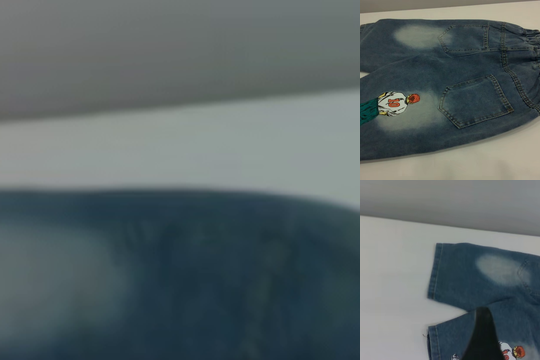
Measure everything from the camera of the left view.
Input: Pixel [154, 310] and pixel [347, 75]: which of them is farther from the lens?
Output: pixel [347, 75]
Input: Which of pixel [216, 7] and pixel [220, 281] is the camera farther from?
Output: pixel [216, 7]
Input: Kindly provide the distance between pixel [347, 75] and pixel [141, 143]. Give it in cm. Leave out the unit.
Output: 17.9
Input: Using depth, how far is pixel [220, 281] from pixel [338, 338] (cm)? Leave out the unit.
Output: 9.0
Input: how far between pixel [146, 228] and pixel [154, 310]
Give it in cm. Leave out the unit.
Output: 7.0
Input: How far does pixel [141, 143] lie from the point of view of this shot (cm)? Leave out the unit.
Output: 79.7
